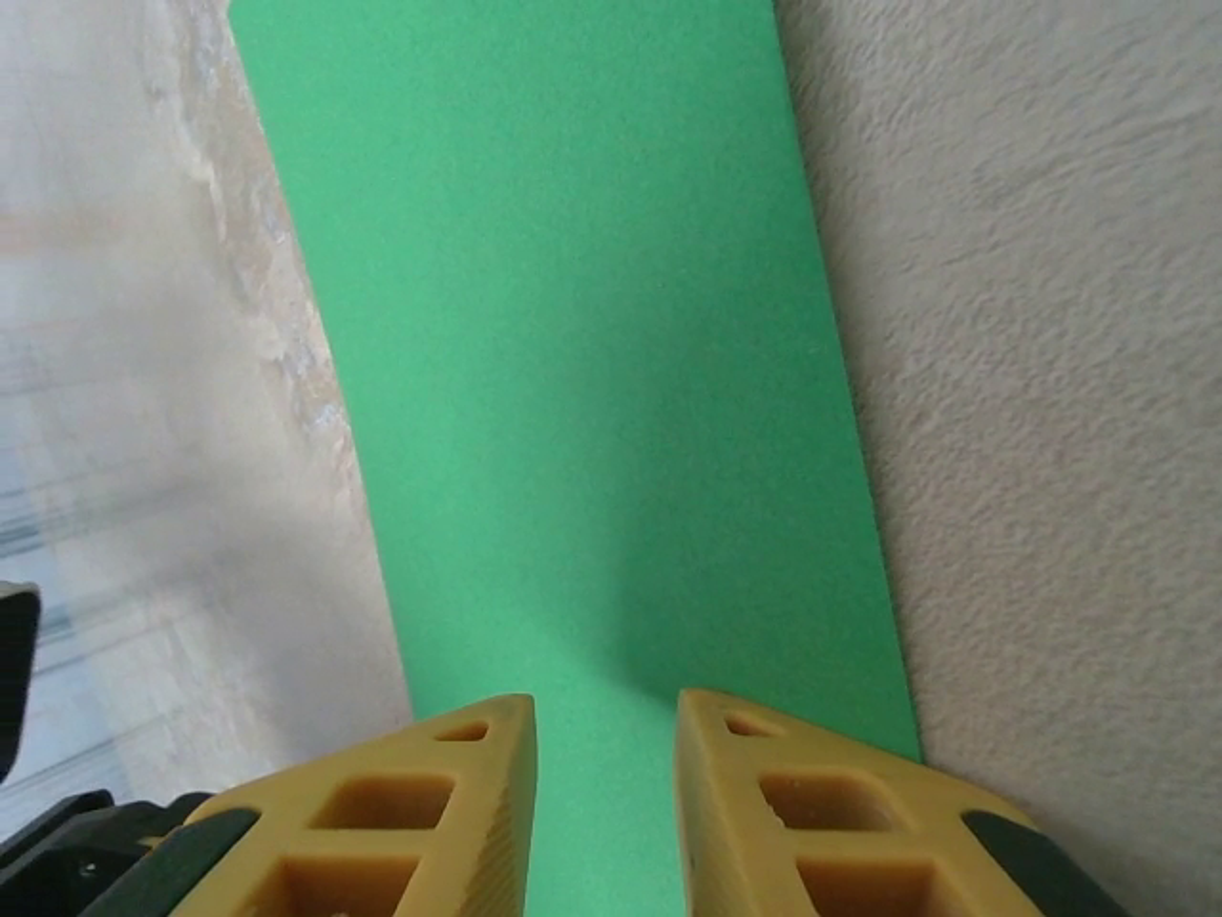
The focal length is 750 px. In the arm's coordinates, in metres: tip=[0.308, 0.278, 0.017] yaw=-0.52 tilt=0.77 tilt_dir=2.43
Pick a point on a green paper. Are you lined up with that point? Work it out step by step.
Green paper: at (548, 201)
Going straight down, the gripper lands at: (646, 702)
Error right in the picture ≈ -0.015 m
Error up in the picture ≈ 0.062 m
Picture right, in the arm's axes = (cos(yaw), sin(yaw)) = (cos(-0.52), sin(-0.52)) = (0.868, -0.497)
Picture up, in the arm's axes = (-sin(yaw), cos(yaw)) = (0.497, 0.868)
Move = error right × picture right + error up × picture up = -0.015 × (0.868, -0.497) + 0.062 × (0.497, 0.868) = (0.018, 0.061) m
Target = tip + move = (0.308, 0.278) + (0.018, 0.061) = (0.326, 0.339) m
Distance to move = √(0.018² + 0.061²) = 0.064 m
Lined up (within 0.02 m)? 0.064 ≥ 0.02, so no
